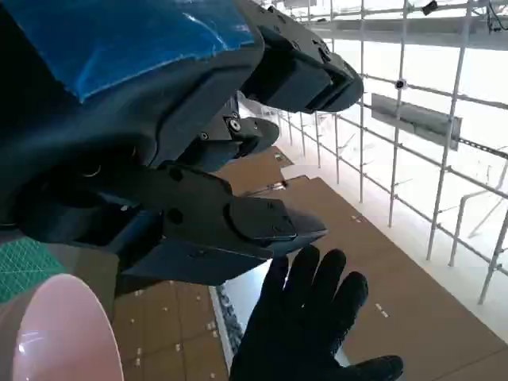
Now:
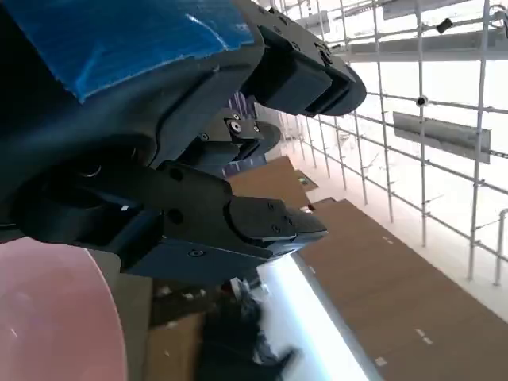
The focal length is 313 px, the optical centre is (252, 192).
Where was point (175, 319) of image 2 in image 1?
[143, 288]
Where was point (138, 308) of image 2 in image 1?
[104, 276]
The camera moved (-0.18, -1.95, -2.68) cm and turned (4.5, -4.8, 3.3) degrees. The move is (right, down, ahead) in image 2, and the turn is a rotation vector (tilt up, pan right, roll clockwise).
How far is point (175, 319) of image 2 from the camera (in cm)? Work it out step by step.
Match in image 1: (143, 288)
Lens distortion: small
Corrected for the turn = (143, 288) rotated by (-4.5, 4.8, -3.3) degrees = (175, 318)
Disparity in y = 318 - 319 = -1 px, too small to triangulate
Depth by eye ≈ 294.3 cm
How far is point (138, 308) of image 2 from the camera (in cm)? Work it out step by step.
Match in image 1: (104, 276)
Lens distortion: small
Corrected for the turn = (104, 276) rotated by (-4.5, 4.8, -3.3) degrees = (137, 307)
Disparity in x = 137 - 138 = -1 px, too small to triangulate
Depth by eye ≈ 290.1 cm
